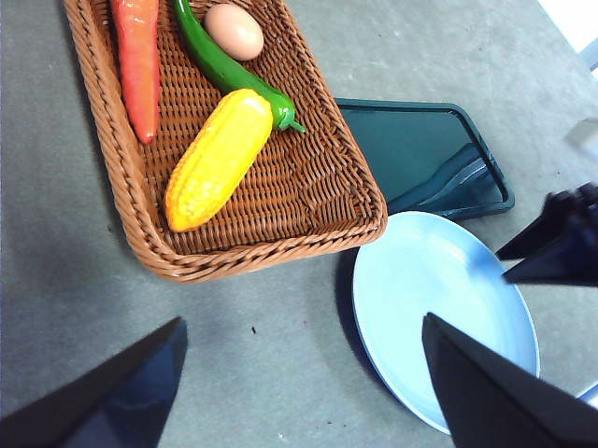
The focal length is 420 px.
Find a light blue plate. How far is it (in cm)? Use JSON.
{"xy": [439, 299], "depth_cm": 41.1}
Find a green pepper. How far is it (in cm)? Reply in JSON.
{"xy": [225, 65], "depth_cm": 37.9}
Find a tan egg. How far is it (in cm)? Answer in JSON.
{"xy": [234, 31], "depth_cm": 39.4}
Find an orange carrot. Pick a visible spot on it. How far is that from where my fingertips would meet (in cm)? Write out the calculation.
Where the fingertips would meet: at (309, 326), depth ≈ 12.3 cm
Orange carrot: at (138, 56), depth ≈ 32.8 cm
Forward = object depth − fingertip depth = 32.8 − 12.3 = 20.5 cm
Right of the fingertips ≈ -12.9 cm
Down from the fingertips ≈ -15.9 cm
Straight-line distance = √(forward² + right² + down²) = √(20.5² + (-12.9)² + (-15.9)²) = 29.0 cm
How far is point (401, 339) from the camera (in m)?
0.366
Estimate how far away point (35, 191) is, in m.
0.293
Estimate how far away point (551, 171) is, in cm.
63.4
